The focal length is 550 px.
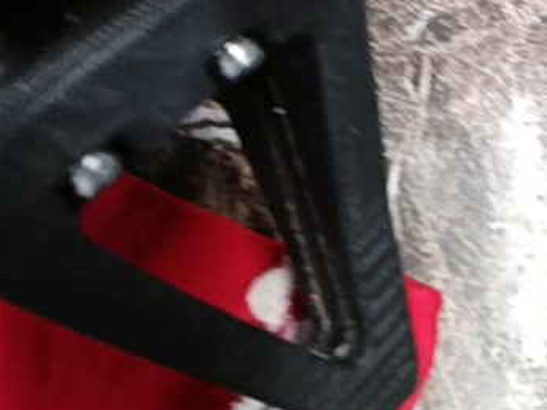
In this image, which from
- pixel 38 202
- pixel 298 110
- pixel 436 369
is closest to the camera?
pixel 38 202

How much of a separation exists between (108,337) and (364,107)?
0.144 feet

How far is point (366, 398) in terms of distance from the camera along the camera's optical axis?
0.271 ft

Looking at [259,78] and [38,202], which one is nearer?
[38,202]

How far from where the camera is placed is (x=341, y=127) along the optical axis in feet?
0.23

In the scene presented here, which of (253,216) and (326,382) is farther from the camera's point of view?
(253,216)

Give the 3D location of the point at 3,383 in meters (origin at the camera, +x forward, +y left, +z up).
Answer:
(0.117, 0.066, -0.043)

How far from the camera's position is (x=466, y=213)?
118 millimetres

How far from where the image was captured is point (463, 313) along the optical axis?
11.2 cm

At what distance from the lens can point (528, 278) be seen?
0.11 meters

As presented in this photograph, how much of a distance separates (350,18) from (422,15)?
0.08 meters

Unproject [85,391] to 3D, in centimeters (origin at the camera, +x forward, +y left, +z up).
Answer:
(11.3, 4.2, -4.2)

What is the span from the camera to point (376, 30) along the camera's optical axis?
134 mm

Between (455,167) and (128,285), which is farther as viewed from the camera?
(455,167)

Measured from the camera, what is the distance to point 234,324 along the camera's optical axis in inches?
2.70

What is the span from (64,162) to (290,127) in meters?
0.03

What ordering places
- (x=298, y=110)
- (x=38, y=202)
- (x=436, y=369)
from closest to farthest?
(x=38, y=202) → (x=298, y=110) → (x=436, y=369)

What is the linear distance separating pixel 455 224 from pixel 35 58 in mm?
96

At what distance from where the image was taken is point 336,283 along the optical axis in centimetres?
8.2

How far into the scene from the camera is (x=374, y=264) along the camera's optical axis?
0.08 meters

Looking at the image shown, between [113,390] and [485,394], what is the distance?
81 mm

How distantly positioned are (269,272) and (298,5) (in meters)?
0.06

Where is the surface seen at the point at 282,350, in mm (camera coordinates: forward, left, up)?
(73, -1, -20)
